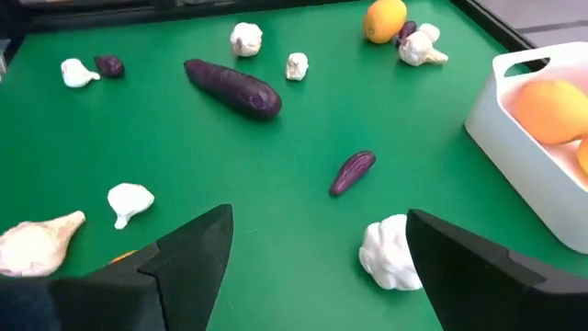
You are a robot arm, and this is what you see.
**Question:** Compute the depth of the point at (160, 130) in camera coordinates. (in inches) Number only.
**Answer:** 13.4

**Question:** Now find how far the garlic bulb seen at (390, 253) is from the point at (16, 191). (in inches) Number only.
**Answer:** 13.9

**Question:** Estimate the distance between the camera and the point at (367, 157). (in inches) Number only.
**Answer:** 11.6

**Question:** Which lies at the greater depth: the garlic bulb seen at (390, 253) or the point at (16, 191)?
**Answer:** point at (16, 191)

**Question:** Does the point at (540, 165) lie farther from the camera than the point at (419, 69)?
**Answer:** no

**Question:** Does the point at (438, 68) lie beyond 41 inches of the camera?
**Answer:** no

**Question:** Please compute the straight-line distance between the point at (367, 157) and the point at (134, 100). (in inches) Number only.
**Answer:** 11.5

**Question:** Depth reading at the point at (134, 100)? (in inches) Number only.
**Answer:** 14.6

